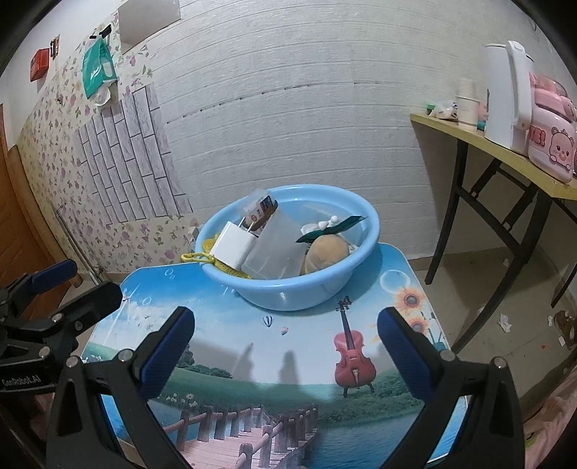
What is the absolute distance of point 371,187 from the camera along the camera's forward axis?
0.785m

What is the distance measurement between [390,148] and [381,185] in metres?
0.150

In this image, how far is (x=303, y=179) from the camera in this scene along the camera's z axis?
2.603 ft

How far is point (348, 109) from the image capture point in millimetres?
623

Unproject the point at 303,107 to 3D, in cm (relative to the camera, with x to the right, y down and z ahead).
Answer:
(5.3, -43.9, 63.5)

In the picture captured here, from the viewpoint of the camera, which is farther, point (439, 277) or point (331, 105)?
point (439, 277)

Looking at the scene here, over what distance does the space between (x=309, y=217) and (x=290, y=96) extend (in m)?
0.479

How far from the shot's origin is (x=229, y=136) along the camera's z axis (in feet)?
2.326

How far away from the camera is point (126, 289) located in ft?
1.262

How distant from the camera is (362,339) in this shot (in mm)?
243

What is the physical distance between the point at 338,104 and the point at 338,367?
72.0cm

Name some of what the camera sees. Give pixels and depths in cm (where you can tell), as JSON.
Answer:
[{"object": "light blue basin", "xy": [288, 295]}, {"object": "small picture-printed table", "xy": [288, 354], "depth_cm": 24.4}, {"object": "tan plush ball", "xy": [326, 252], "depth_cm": 23.3}, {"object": "clear plastic box", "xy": [275, 248]}, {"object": "white charger block", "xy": [232, 248], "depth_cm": 25.1}]

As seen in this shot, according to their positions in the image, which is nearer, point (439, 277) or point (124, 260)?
point (439, 277)

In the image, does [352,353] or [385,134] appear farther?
[385,134]

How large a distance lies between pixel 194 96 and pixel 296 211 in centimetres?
60.8

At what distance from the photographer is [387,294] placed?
0.291 meters

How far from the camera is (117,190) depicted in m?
0.855

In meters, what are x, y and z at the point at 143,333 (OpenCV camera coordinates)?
(-0.238, 0.151, 0.289)
